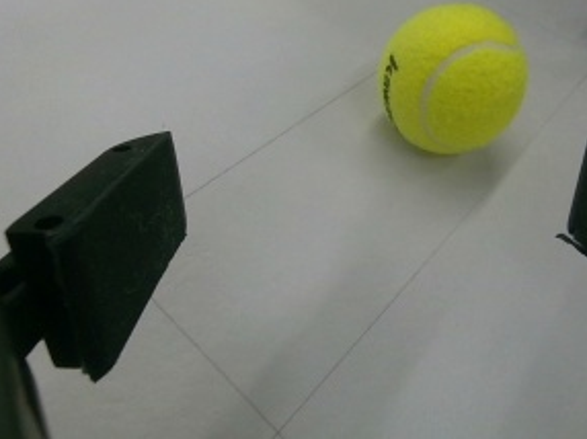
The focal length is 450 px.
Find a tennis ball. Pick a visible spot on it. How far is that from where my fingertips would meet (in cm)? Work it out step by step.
Where the fingertips would meet: at (368, 173), depth ~ 10.8 cm
Tennis ball: at (452, 64), depth ~ 17.5 cm
Forward = object depth - fingertip depth = 17.5 - 10.8 = 6.7 cm
Right of the fingertips ~ 3.6 cm
Down from the fingertips ~ -4.6 cm
Distance = sqrt(forward**2 + right**2 + down**2) = sqrt(6.7**2 + 3.6**2 + (-4.6)**2) = 8.9 cm
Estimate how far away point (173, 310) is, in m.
0.15
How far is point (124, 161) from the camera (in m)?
0.08
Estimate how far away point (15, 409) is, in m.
0.04
